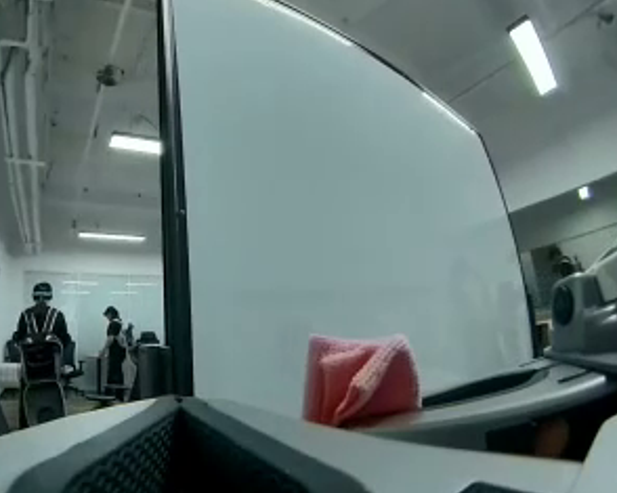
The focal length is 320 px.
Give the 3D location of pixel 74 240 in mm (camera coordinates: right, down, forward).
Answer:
(-2900, -74, 3242)

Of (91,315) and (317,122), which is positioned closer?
(317,122)

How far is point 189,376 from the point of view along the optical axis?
230 mm

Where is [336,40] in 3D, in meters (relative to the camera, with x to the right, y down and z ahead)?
(0.085, -0.415, 0.616)

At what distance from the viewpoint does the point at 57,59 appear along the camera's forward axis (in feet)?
6.177

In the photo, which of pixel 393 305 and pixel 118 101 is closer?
pixel 393 305

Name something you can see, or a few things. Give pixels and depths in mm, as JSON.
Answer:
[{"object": "cloth", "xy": [362, 378], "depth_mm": 123}]

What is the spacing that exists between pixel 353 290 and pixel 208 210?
0.206 meters

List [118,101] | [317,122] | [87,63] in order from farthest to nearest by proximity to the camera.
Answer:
[118,101]
[87,63]
[317,122]

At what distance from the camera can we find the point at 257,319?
292 millimetres

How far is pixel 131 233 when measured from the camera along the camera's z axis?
3737 millimetres

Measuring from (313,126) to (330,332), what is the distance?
0.889 feet

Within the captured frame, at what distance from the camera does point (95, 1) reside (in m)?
1.578

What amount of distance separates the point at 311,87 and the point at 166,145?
290mm

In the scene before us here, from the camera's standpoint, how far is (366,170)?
500mm

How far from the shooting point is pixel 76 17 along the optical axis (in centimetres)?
163.2

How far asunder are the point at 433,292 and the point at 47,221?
4309 mm

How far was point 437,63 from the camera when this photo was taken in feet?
10.090
